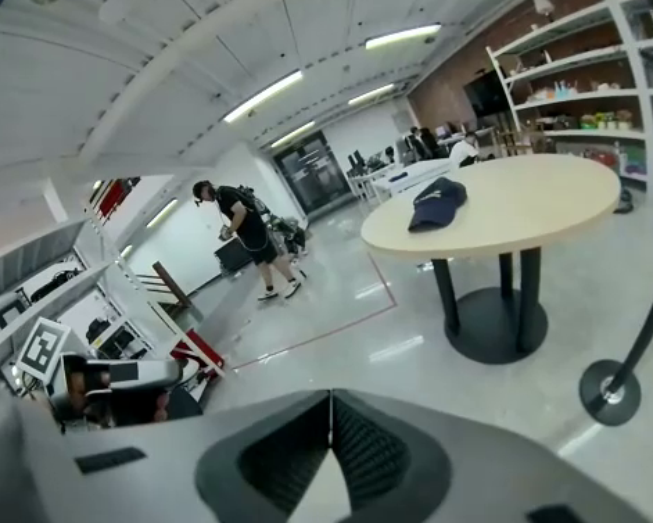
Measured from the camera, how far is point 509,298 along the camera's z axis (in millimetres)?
977

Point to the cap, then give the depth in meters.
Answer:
(437, 206), 0.554 meters

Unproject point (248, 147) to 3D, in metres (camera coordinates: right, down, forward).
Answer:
(-1.823, -2.719, 4.611)

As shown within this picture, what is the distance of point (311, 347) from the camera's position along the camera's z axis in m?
1.543

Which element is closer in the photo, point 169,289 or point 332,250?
point 332,250

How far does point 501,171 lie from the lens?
0.733 meters

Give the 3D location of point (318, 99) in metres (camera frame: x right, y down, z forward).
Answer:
(-0.213, -3.908, 4.492)

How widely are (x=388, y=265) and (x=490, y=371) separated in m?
1.422

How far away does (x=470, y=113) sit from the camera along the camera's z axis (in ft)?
11.884

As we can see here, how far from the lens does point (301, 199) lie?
6.075 m

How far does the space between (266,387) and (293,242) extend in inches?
114.19

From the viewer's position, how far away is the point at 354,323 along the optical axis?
1.543 m

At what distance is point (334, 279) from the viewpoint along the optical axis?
2401 mm

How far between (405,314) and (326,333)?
0.635m

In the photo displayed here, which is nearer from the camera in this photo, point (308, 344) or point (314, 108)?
point (308, 344)

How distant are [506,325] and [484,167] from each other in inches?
32.61

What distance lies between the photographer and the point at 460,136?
3.955 metres
